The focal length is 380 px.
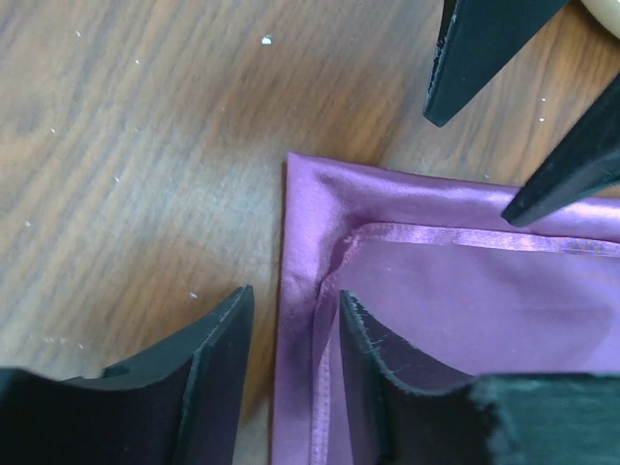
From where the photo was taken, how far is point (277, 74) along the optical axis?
16.2 cm

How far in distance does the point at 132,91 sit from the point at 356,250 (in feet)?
0.367

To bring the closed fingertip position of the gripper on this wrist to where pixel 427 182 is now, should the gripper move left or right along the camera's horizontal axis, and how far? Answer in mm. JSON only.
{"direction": "right", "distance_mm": 58}

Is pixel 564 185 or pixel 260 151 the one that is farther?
pixel 260 151

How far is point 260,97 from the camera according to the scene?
159 mm

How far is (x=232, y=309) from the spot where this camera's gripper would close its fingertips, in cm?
3.6

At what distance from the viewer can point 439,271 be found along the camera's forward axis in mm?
184

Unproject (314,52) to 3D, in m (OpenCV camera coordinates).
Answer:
(-0.001, -0.082, 0.168)

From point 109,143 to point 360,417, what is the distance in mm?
129

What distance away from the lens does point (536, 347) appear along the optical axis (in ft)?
0.656

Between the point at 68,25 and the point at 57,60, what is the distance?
0.014m

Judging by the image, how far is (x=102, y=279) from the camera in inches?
5.44

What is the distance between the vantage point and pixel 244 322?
12.6 cm

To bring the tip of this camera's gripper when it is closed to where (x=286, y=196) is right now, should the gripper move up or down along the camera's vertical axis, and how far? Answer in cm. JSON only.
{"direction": "up", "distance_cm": 4.1}

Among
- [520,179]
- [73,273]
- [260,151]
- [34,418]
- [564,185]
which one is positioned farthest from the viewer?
[520,179]

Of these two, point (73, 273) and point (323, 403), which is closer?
point (73, 273)

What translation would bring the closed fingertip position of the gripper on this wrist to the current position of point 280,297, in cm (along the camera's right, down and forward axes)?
(-0.7, 0.2, 1.0)

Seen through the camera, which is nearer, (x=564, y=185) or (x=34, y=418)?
(x=34, y=418)

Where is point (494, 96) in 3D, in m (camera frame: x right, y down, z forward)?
(0.095, -0.074, 0.199)

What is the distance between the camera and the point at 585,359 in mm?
210

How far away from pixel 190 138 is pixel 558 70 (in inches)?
8.20

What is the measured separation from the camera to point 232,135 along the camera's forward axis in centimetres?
15.5

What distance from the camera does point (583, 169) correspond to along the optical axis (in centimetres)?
9.7

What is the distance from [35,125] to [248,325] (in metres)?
0.104

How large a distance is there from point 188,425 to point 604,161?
4.53 inches

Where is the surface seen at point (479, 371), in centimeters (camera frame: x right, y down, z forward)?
(8.2, 6.8, 18.9)

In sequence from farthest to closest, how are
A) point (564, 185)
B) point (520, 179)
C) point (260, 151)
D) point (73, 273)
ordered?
point (520, 179)
point (260, 151)
point (73, 273)
point (564, 185)
